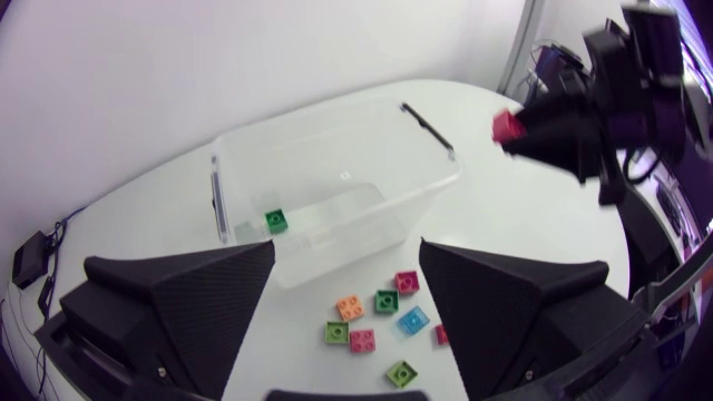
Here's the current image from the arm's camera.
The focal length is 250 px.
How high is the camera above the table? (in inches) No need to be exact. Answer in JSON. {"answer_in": 15}
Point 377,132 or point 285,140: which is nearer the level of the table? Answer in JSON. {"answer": "point 377,132"}
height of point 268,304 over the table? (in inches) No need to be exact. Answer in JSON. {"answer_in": 0}
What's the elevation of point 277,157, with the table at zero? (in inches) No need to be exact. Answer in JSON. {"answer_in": 5}
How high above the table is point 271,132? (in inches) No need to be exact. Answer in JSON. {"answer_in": 6}
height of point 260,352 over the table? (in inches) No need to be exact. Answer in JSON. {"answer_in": 0}
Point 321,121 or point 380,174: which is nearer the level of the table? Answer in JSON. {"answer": "point 380,174"}
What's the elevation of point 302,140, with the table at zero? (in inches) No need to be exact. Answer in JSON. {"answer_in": 5}
